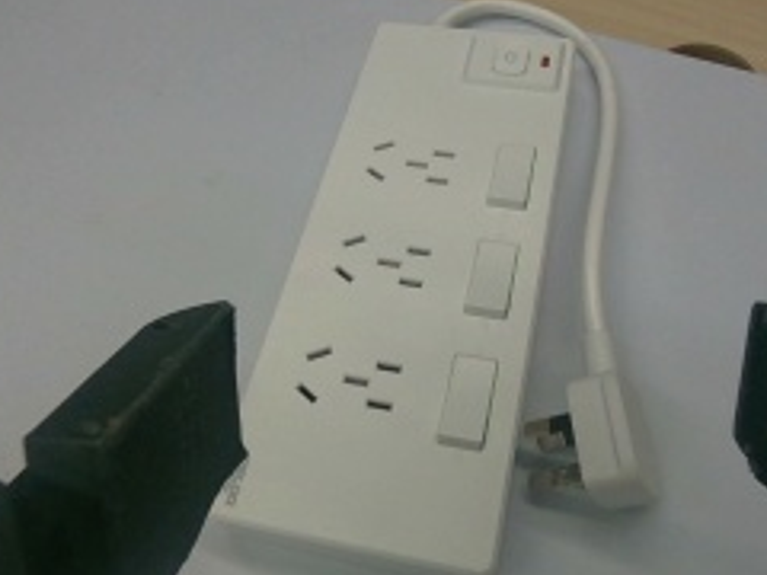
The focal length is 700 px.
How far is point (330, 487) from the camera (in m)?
0.200
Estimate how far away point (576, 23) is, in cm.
33.4
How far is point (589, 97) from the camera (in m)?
0.300
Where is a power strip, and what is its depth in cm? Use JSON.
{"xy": [385, 391], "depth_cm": 21.4}
